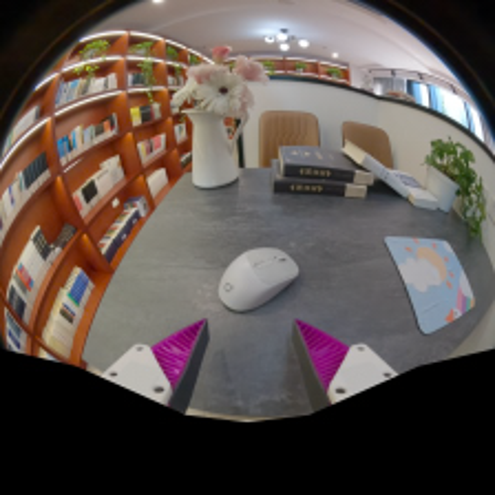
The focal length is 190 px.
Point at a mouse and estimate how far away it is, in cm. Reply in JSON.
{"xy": [255, 277], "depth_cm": 21.8}
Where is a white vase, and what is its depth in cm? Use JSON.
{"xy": [213, 162], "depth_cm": 43.6}
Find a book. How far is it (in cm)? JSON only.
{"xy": [308, 162], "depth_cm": 40.7}
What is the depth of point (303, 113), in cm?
103.0
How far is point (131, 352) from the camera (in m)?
0.084
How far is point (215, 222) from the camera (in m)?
0.364
